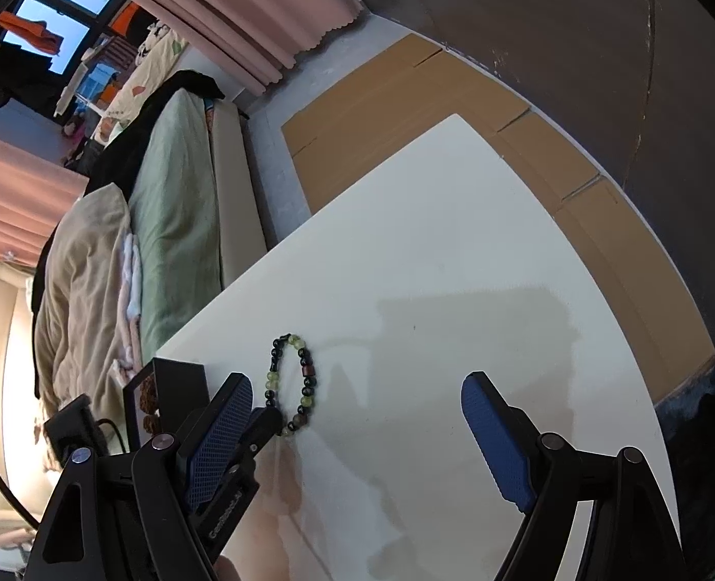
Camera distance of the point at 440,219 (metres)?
0.191
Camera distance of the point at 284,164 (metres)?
1.055
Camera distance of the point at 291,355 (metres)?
0.230
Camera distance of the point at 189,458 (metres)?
0.064
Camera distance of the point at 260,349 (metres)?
0.249
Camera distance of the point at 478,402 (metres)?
0.098
